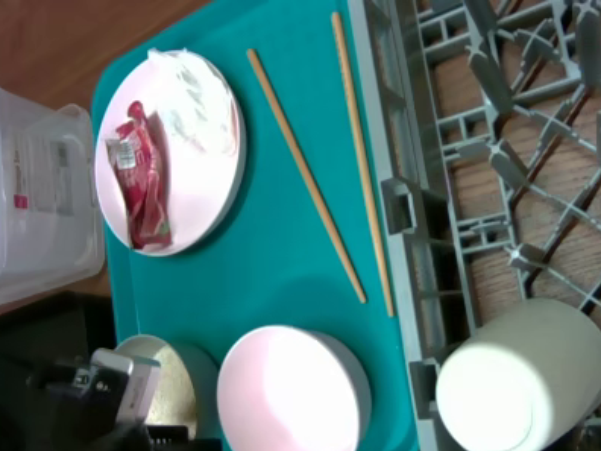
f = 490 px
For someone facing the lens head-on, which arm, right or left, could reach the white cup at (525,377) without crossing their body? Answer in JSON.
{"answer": "left"}
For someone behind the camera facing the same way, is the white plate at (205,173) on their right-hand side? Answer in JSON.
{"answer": "no"}
